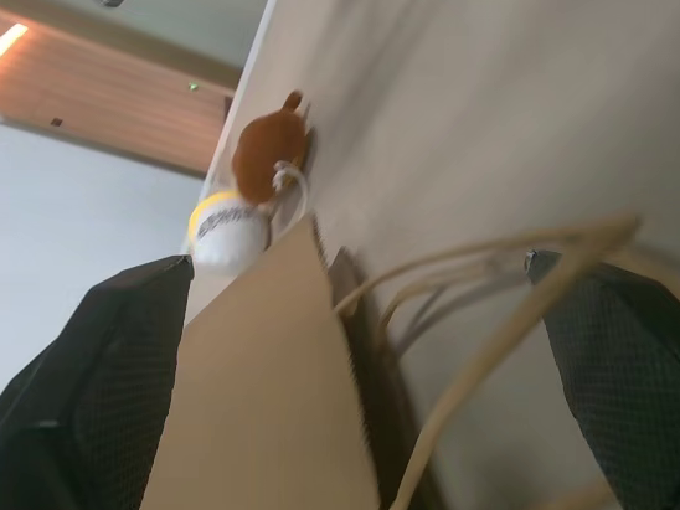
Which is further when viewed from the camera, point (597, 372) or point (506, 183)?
point (506, 183)

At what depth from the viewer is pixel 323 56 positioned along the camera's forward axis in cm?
35.3

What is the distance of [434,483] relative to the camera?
0.13 meters

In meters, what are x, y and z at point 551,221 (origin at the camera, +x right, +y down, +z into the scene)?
(0.051, -0.008, 0.120)

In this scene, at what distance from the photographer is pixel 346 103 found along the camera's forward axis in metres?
0.28

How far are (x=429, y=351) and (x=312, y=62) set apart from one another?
29.3 centimetres

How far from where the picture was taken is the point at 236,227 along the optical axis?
35.7cm

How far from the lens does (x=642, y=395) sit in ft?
0.23

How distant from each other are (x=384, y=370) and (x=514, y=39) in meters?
0.12

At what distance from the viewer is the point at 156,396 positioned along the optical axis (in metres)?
0.08

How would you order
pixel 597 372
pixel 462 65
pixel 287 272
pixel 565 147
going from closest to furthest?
1. pixel 597 372
2. pixel 565 147
3. pixel 462 65
4. pixel 287 272

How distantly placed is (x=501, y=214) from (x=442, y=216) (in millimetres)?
28

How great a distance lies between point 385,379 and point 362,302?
0.04 metres

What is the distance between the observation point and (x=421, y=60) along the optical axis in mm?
206

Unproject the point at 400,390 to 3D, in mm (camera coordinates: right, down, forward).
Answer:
(20, 44, 162)

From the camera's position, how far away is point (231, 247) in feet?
1.15

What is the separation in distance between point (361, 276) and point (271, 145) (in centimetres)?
15.0

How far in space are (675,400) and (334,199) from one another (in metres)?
0.21

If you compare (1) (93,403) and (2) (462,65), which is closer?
(1) (93,403)

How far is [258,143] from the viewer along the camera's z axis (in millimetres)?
325

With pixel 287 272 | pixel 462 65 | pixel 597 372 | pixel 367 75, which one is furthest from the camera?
pixel 367 75

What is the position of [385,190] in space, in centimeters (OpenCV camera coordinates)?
(1.9, -2.8, 20.8)

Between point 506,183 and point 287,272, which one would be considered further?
point 287,272
